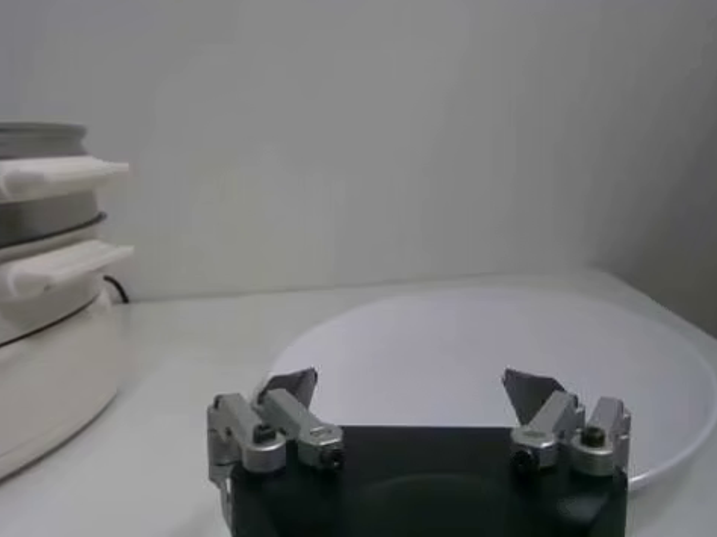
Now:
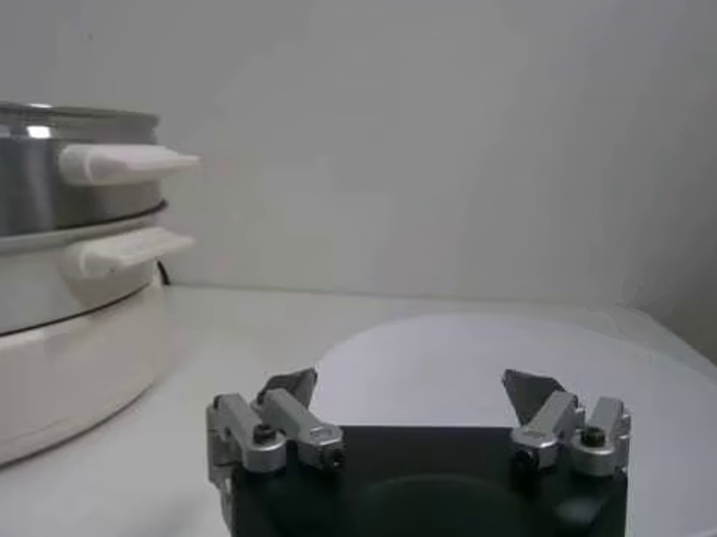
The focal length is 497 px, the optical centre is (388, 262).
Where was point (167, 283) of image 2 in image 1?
[125, 301]
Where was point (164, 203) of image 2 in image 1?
[102, 215]
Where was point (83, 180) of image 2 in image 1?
[1, 198]
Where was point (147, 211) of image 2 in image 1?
[82, 224]
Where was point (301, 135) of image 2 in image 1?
[243, 134]
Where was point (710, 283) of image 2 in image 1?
[660, 235]
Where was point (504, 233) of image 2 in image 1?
[458, 210]
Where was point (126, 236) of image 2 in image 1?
[60, 252]
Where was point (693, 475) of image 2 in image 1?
[651, 416]
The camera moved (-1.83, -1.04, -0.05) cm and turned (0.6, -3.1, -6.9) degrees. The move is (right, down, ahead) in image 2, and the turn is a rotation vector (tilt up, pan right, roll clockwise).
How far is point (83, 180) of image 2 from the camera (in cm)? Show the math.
Match in image 1: (1, 198)
Lens distortion: small
With the camera's turn undone = (1, 198) rotated by (-0.6, 3.1, 6.9) degrees = (53, 163)
Shift in x = 53 - 83 = -30 px
Pixels from centre = 53 - 388 = -335 px
Depth = (focal length * move right - pixels from centre * move ahead) / shift = (497 * (-1.83) - (-335) * (-0.05)) / (-30) = (-909.51 - 16.75) / (-30) = -926.26 / (-30) = 30.9 cm
